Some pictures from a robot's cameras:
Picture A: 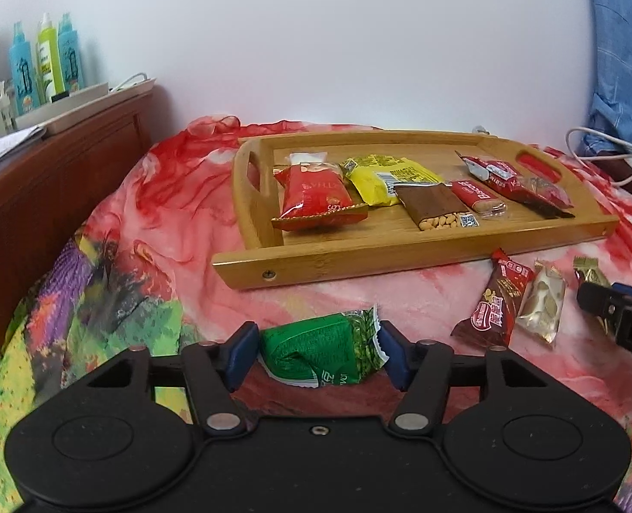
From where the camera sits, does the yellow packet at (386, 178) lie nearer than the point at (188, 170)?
yes
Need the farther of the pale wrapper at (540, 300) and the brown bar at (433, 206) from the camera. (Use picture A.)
the brown bar
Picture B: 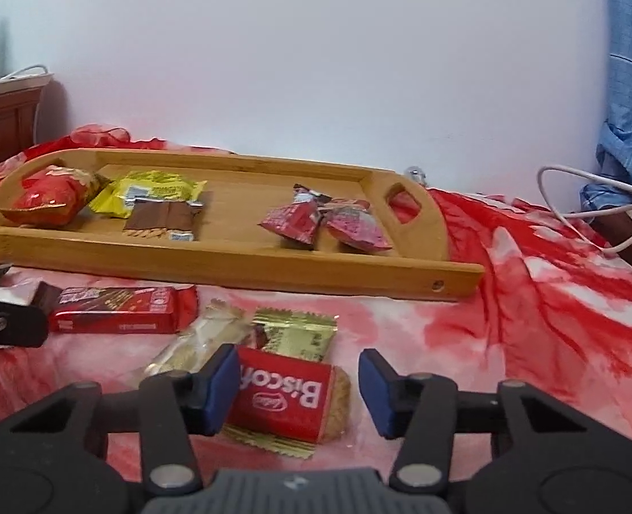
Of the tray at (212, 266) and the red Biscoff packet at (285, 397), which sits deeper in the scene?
the tray
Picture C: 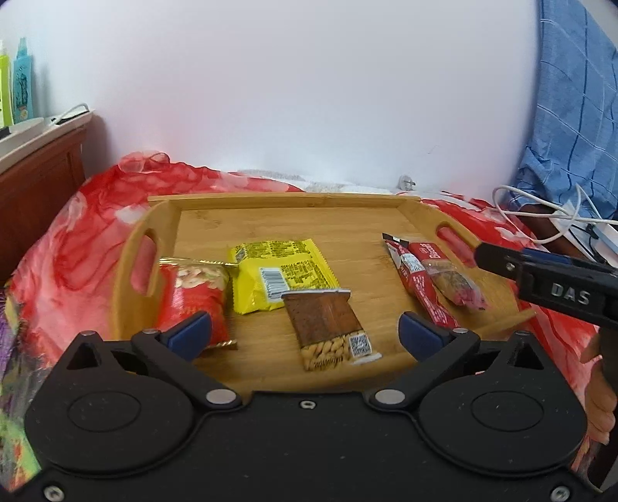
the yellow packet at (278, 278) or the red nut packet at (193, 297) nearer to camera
the red nut packet
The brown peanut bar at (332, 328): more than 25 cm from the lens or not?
no
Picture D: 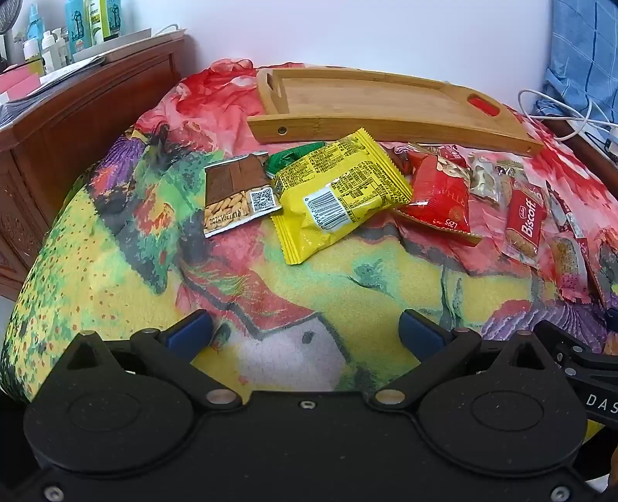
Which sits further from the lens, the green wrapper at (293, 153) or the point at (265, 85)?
the point at (265, 85)
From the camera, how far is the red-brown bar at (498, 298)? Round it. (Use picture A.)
approx. 17 cm
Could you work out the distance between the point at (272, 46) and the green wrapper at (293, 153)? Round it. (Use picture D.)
approx. 54 cm
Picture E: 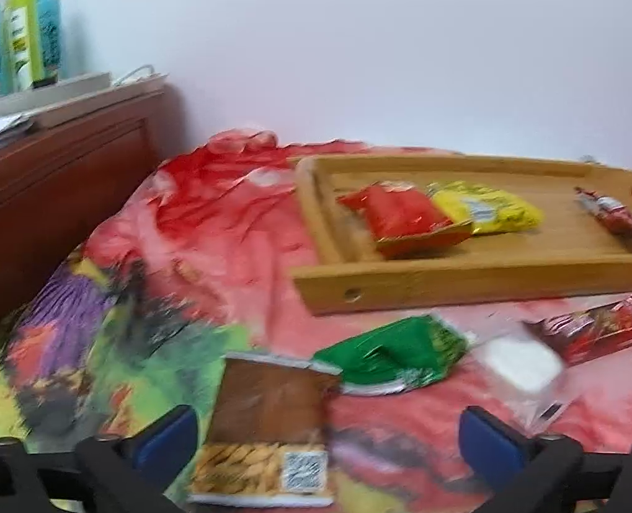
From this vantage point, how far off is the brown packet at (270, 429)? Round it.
approx. 17 cm
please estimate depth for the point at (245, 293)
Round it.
approx. 26 cm
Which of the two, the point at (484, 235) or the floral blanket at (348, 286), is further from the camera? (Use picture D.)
the point at (484, 235)
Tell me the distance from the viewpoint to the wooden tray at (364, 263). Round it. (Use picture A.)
approx. 19 cm
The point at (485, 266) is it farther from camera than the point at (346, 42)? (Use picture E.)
no
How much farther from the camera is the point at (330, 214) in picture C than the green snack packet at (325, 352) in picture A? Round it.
23 cm
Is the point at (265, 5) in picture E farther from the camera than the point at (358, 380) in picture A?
yes
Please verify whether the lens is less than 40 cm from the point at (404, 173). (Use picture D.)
yes
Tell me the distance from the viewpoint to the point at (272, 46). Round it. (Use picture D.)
approx. 56 cm
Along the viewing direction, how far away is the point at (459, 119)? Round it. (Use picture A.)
approx. 56 cm
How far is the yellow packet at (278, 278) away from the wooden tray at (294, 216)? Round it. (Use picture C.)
approx. 13 cm
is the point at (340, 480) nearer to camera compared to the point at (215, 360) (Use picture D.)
yes
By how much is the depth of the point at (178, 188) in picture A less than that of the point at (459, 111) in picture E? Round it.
31 cm
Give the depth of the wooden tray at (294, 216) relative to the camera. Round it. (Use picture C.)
approx. 35 cm
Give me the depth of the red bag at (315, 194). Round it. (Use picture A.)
approx. 21 cm
